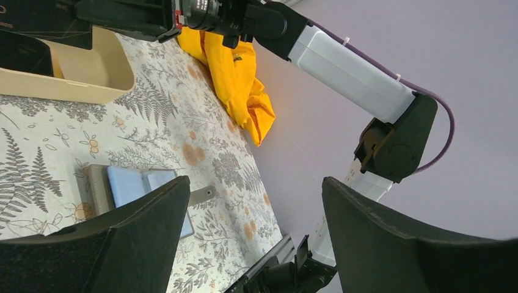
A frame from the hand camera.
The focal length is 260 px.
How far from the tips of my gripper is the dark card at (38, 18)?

9.5 inches

